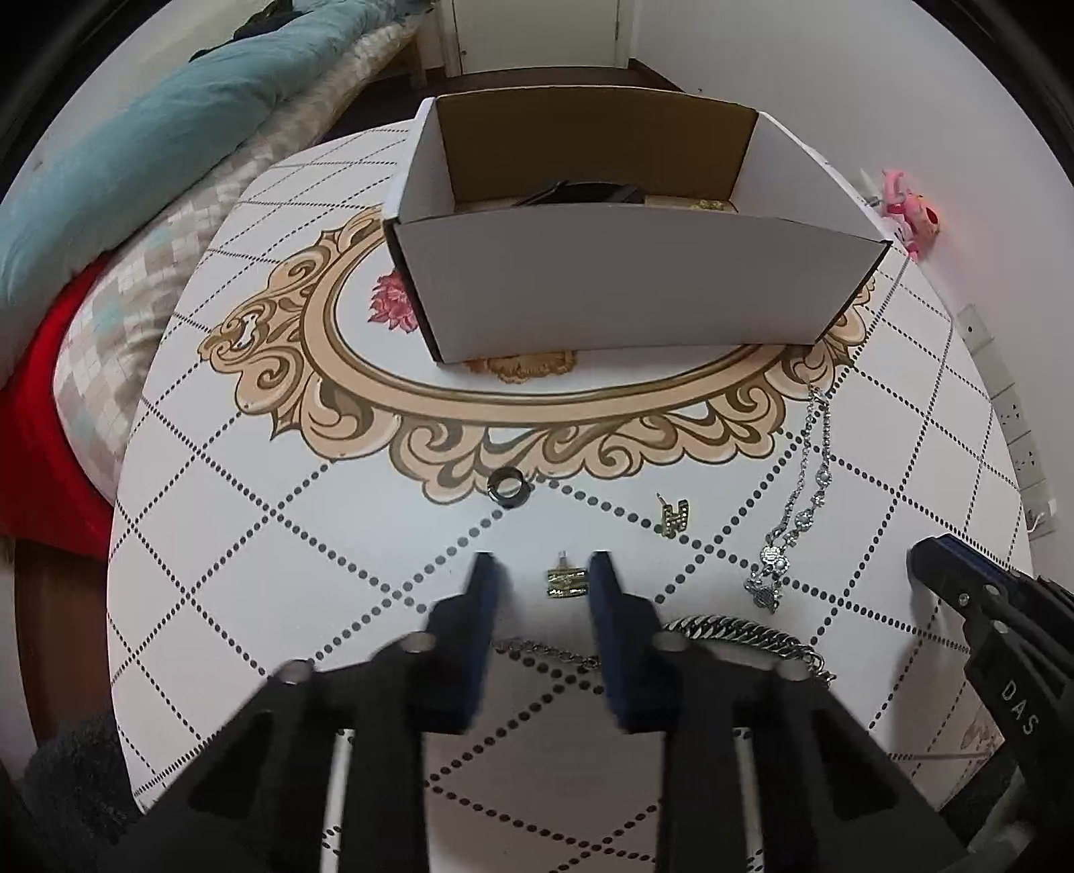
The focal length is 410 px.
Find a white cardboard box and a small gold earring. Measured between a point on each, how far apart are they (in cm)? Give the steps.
White cardboard box: pixel (497, 277), depth ~ 11.5 cm
Small gold earring: pixel (568, 580), depth ~ 12.4 cm
Gap in the image plane ~ 9.5 cm
Depth gap = 12.4 - 11.5 = 0.9 cm
Straight-line distance = sqrt(gap in the image plane**2 + depth gap**2) = sqrt(9.5**2 + 0.9**2) = 9.5 cm
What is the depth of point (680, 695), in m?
0.064
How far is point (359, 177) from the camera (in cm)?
21.8
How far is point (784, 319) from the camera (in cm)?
14.1
